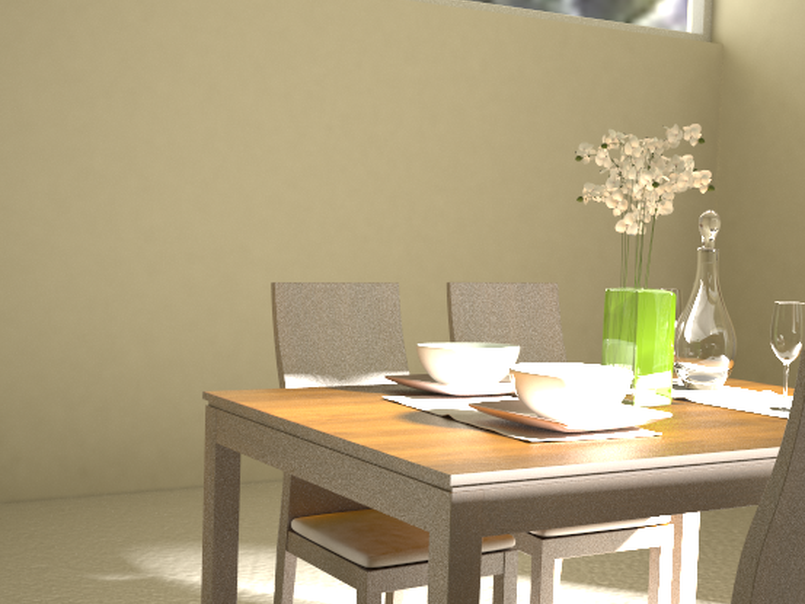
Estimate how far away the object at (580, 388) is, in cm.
242.9
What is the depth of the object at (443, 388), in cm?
289.3
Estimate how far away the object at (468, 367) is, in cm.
289.3
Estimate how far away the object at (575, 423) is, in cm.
243.1
